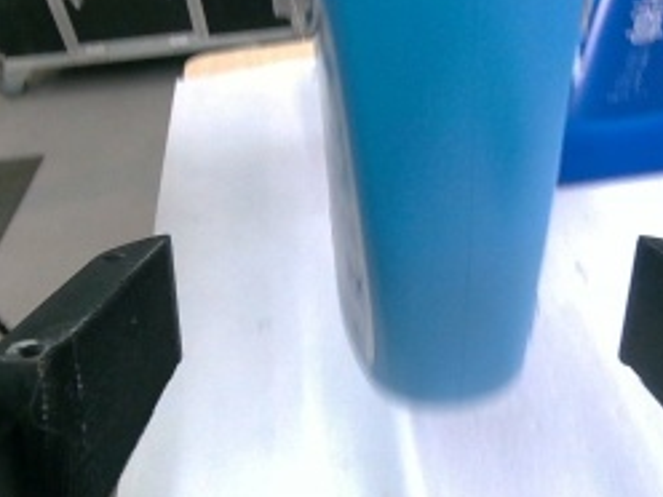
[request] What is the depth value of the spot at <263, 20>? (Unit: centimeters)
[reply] approx. 191.6 cm
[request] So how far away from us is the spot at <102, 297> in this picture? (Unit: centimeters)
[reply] approx. 7.8 cm
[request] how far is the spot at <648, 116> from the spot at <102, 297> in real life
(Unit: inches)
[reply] approx. 12.4 in
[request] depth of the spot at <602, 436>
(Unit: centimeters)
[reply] approx. 22.3 cm
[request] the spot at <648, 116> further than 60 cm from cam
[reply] no
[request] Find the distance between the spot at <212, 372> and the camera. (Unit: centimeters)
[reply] approx. 26.2 cm
